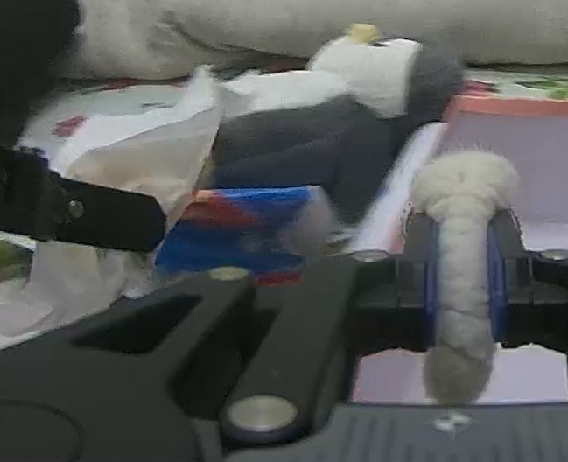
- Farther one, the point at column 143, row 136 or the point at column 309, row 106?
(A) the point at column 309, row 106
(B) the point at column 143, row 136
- A
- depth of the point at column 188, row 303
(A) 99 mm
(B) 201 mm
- A
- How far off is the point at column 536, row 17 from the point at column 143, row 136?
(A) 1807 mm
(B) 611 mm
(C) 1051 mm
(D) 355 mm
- B
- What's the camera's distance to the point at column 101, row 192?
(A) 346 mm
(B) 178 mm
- B
